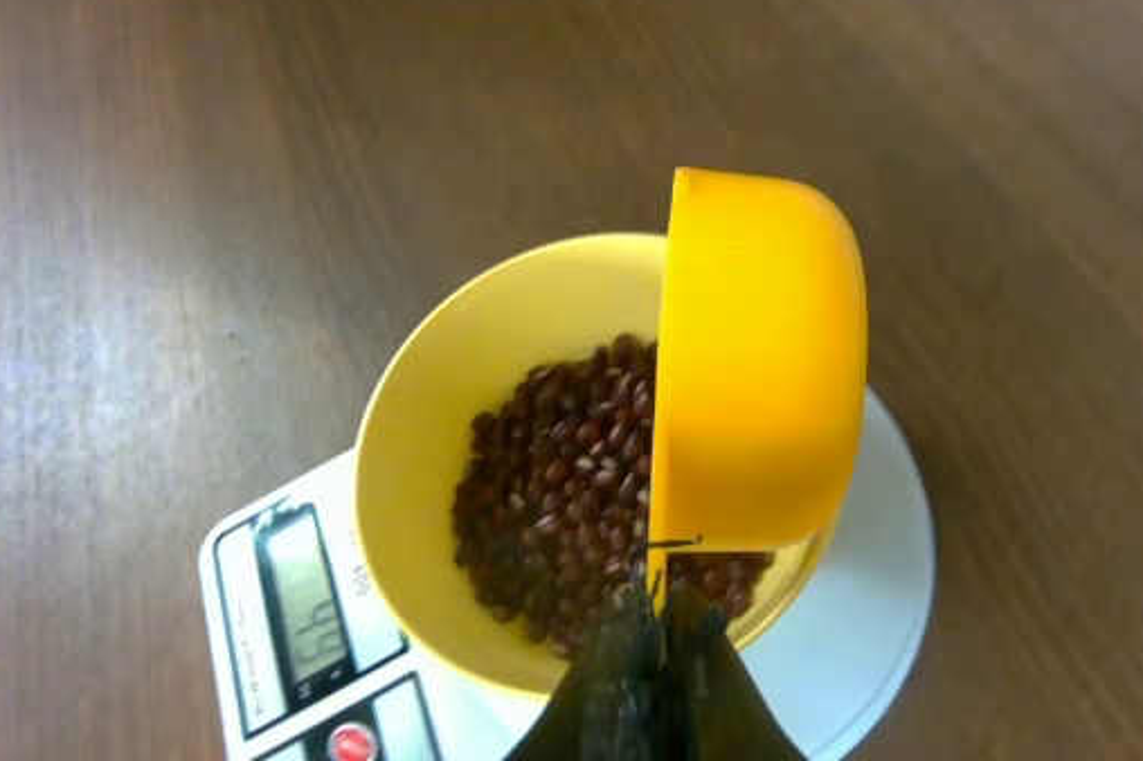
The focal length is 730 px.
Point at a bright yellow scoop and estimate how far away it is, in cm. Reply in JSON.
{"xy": [766, 296], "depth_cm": 11.8}
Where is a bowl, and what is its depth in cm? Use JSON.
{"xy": [561, 298], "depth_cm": 21.5}
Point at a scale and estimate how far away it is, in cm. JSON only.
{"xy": [336, 694], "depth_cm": 21.4}
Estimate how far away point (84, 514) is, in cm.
27.3
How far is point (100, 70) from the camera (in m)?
0.41
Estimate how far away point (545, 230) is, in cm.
32.1
